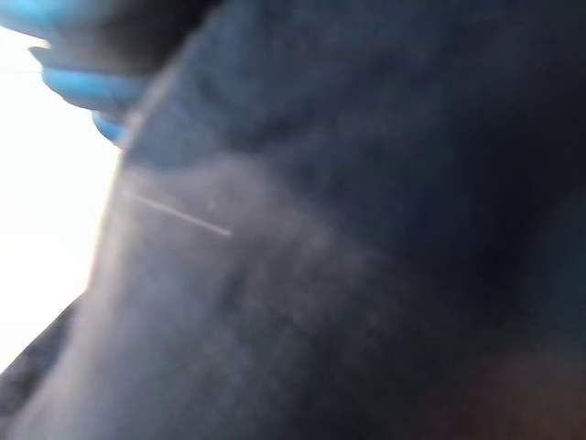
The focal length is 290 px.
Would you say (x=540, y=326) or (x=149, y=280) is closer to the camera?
(x=540, y=326)

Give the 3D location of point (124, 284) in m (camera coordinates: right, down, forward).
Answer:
(-0.039, 0.013, 0.073)

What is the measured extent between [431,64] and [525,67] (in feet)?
0.08

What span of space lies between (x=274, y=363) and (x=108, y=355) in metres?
0.06

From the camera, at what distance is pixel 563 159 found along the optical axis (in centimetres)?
6.8

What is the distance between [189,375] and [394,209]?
57mm

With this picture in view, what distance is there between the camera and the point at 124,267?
0.242ft

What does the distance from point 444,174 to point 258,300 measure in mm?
62

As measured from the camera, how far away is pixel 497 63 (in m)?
0.08

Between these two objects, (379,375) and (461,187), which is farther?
(461,187)

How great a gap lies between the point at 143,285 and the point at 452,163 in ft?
0.29

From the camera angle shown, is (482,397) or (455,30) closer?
(482,397)

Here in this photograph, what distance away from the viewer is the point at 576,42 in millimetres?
69

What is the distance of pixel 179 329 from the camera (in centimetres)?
7.1

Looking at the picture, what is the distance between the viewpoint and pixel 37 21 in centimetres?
7.8

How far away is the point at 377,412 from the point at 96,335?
7.3 cm

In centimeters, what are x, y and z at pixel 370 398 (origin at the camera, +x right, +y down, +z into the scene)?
(1.5, 2.7, 4.8)

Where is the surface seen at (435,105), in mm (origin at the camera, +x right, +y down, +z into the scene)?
(45, -37, 84)

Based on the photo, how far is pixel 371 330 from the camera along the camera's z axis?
0.147ft

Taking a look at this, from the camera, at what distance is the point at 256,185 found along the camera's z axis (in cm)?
6.5

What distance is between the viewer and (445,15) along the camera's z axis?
3.25 inches
